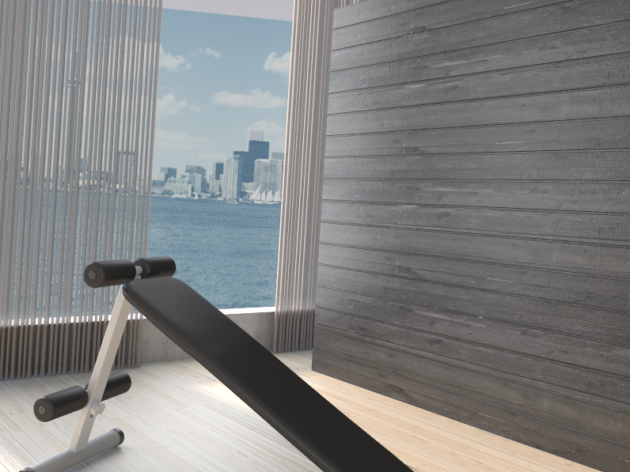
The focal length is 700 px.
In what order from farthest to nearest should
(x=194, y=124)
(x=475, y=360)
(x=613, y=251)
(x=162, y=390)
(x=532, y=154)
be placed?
(x=194, y=124), (x=162, y=390), (x=475, y=360), (x=532, y=154), (x=613, y=251)

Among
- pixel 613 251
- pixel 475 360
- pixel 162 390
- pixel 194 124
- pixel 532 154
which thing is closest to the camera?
pixel 613 251

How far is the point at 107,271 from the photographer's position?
2.21 m

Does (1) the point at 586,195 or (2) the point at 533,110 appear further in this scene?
(2) the point at 533,110

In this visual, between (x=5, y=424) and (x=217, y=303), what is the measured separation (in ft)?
100

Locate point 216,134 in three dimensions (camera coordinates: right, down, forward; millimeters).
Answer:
(-4628, -4799, 32798)

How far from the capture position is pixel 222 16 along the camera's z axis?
32.6 metres

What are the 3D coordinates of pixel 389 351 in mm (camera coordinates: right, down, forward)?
(390, 602, 3691)

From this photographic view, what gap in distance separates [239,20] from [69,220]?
1214 inches

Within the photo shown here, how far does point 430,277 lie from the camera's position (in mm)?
3487

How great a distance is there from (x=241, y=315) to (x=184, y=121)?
1149 inches

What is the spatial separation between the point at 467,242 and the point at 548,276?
45 centimetres

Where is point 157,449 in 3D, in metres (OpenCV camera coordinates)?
(-0.60, 0.82, 2.71)

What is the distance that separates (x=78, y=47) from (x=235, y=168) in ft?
97.0

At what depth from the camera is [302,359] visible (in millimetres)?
4471

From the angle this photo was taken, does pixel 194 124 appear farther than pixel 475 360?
Yes

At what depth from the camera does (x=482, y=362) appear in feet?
10.6

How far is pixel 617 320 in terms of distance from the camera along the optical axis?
2.74 metres

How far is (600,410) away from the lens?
2.79 metres

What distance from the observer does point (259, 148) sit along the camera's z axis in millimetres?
33137

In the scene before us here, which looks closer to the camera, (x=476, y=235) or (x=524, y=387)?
(x=524, y=387)

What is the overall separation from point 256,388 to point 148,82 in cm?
3190

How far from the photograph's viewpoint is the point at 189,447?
275 cm
